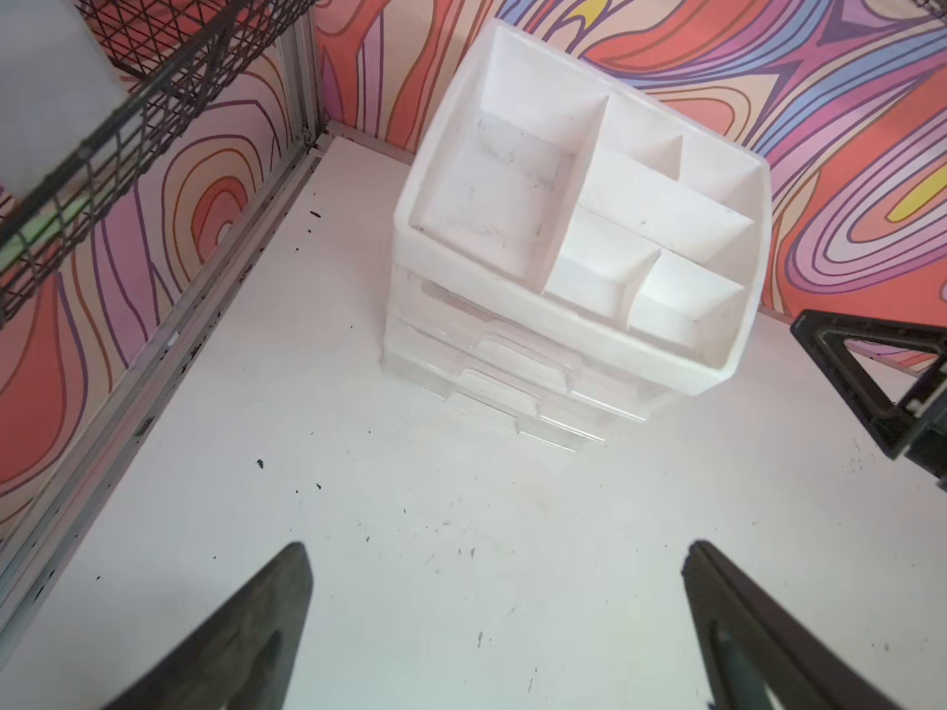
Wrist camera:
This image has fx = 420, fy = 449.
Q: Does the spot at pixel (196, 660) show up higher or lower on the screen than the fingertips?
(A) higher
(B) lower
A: B
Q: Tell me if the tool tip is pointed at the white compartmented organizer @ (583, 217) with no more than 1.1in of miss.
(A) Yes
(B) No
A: B
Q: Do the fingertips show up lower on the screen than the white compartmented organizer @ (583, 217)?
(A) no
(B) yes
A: B
